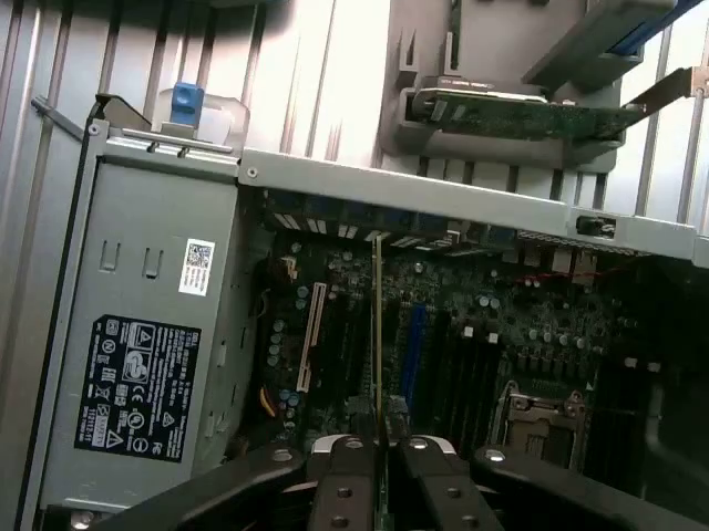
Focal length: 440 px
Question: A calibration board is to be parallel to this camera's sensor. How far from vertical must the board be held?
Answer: roughly 86 degrees

